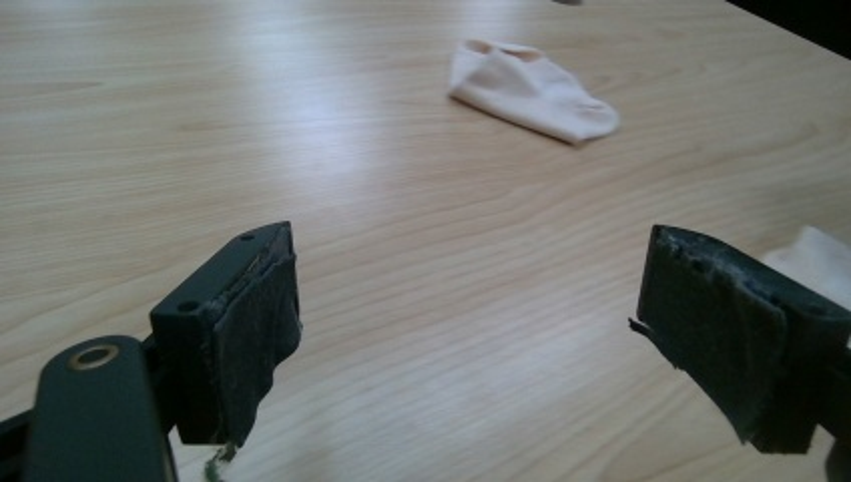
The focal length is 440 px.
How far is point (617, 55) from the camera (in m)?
0.38
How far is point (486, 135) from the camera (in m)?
0.26
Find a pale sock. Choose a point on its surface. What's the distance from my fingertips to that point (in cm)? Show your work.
Where the fingertips would meet: pixel (462, 270), depth: about 11.4 cm
Pale sock: pixel (506, 79), depth: about 27.4 cm
Forward = object depth - fingertip depth = 27.4 - 11.4 = 16.0 cm
Right of the fingertips: about 4.1 cm
Down from the fingertips: about -11.0 cm
Total distance = sqrt(forward^2 + right^2 + down^2) = sqrt(16.0^2 + 4.1^2 + (-11.0)^2) = 19.8 cm
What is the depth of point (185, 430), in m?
0.07
